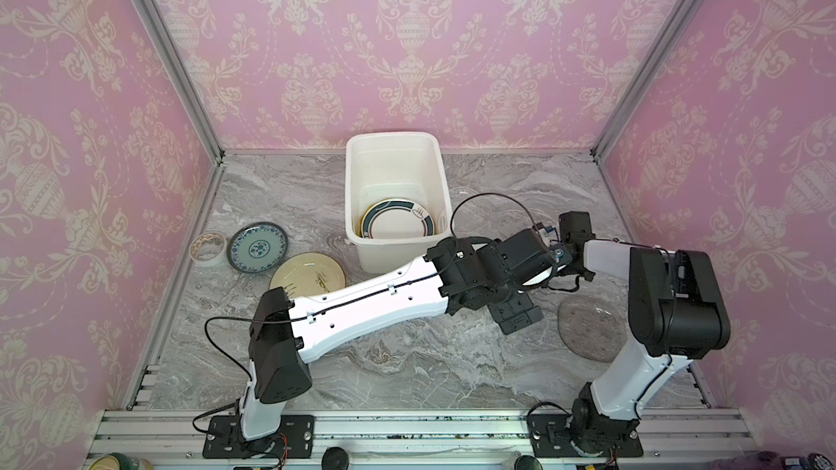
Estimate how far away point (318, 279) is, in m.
0.959
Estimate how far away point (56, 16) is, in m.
0.674
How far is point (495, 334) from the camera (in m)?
0.883
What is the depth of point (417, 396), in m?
0.804
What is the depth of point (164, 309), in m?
0.971
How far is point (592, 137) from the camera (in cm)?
124.4
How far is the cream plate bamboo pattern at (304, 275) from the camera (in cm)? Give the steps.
True size ≈ 17.7 cm
Opposite edges: (267, 284), (341, 266)
Size in pixels = √((341 − 267)² + (284 − 266)²) = 76 px
Focal length ≈ 400 px
Depth = focal length × true size ÷ size in pixels = 400 × 17.7 ÷ 76 = 93.2 cm
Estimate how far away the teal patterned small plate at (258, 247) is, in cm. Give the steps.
True size ≈ 15.5 cm
Opposite edges: (227, 247), (288, 247)
Size in pixels = 288 − 227 = 61 px
Depth = focal length × true size ÷ size in pixels = 400 × 15.5 ÷ 61 = 101.6 cm
